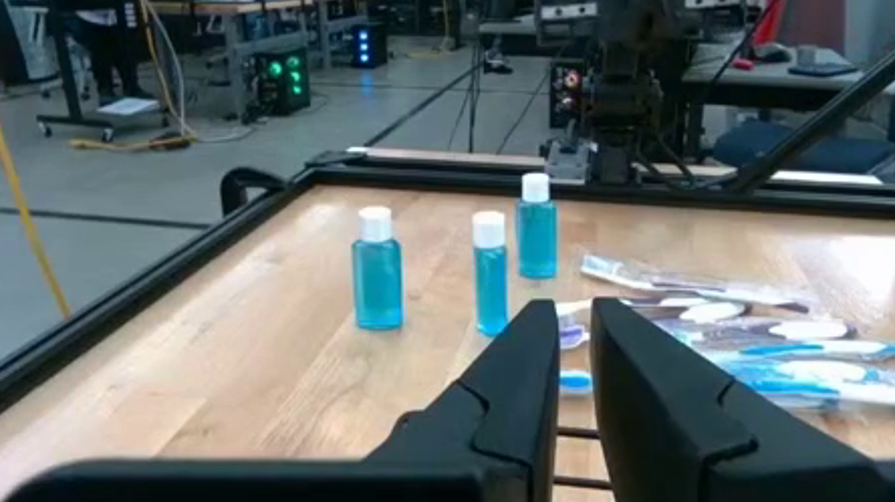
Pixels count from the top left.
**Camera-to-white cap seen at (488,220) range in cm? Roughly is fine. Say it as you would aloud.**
Forty-five centimetres.

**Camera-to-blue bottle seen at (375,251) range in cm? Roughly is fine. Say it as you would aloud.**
Forty-six centimetres.

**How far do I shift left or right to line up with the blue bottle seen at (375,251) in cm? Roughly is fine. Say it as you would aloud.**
Eleven centimetres to the left.

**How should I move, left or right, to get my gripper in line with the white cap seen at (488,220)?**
Left.

